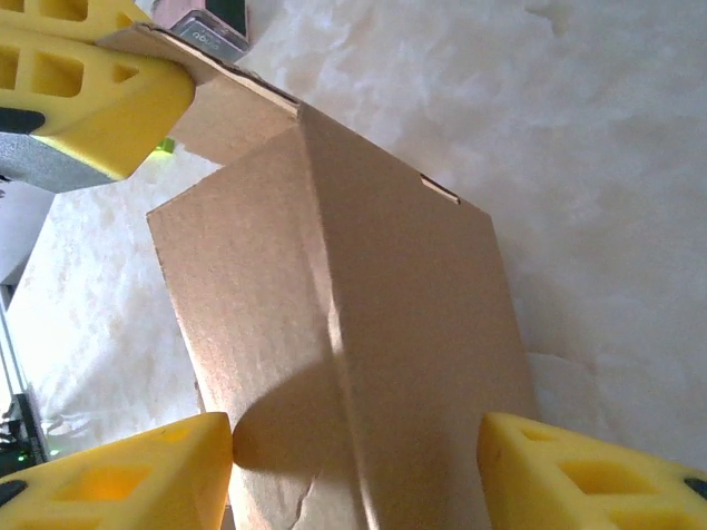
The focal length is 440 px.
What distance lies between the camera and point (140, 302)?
0.43 meters

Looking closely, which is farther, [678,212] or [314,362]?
[678,212]

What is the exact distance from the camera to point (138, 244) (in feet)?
1.47

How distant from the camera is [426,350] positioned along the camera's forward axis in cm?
11.0

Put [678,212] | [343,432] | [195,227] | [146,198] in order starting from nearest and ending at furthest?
[343,432]
[195,227]
[678,212]
[146,198]

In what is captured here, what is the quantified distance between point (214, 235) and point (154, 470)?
0.162 feet

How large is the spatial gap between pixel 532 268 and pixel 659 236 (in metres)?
0.06

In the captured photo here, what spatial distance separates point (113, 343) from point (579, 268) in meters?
0.44

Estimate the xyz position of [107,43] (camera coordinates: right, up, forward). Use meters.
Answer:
(-0.061, 0.055, 0.108)

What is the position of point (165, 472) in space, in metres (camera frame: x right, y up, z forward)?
(-0.029, -0.031, 0.066)

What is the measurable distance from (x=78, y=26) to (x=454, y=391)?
0.437ft

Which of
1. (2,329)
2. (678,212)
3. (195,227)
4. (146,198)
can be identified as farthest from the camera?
(2,329)

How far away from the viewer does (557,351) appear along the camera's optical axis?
0.675 feet

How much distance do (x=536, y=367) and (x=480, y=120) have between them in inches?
5.36

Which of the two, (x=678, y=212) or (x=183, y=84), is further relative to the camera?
(x=678, y=212)

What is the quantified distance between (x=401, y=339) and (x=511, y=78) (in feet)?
0.64

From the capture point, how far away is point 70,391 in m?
0.49

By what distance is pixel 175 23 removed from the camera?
0.35 m

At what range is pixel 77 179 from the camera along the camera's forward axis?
132mm

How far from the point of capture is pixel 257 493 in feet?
0.30

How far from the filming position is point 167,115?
4.85 inches

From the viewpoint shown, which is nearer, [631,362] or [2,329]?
[631,362]

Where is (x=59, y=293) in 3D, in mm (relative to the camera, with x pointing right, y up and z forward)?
(-371, -36, 547)
